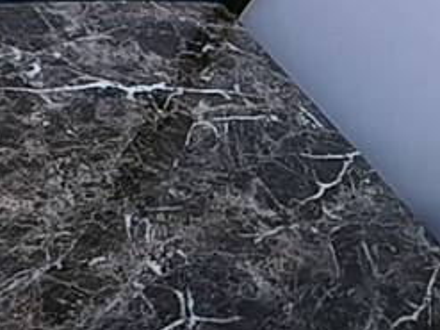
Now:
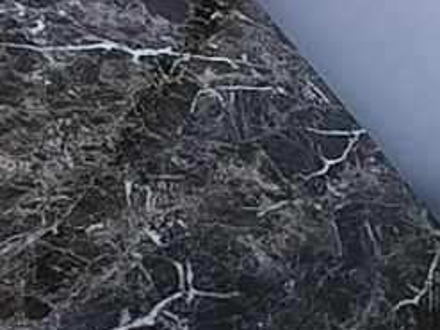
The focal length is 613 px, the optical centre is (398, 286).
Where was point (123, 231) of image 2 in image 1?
[125, 262]
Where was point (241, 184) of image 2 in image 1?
[238, 212]
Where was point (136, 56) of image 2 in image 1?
[130, 92]
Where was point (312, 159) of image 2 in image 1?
[307, 184]
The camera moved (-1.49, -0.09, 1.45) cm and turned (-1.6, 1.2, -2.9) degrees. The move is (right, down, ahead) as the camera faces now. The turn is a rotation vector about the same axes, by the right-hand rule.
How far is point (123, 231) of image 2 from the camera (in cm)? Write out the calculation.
Same point in image 1: (125, 262)
Lens distortion: too large to triangulate
Estimated depth: about 39.0 cm
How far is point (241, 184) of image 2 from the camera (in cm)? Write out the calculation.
Same point in image 1: (238, 212)
Lens distortion: too large to triangulate
Estimated depth: about 51.0 cm
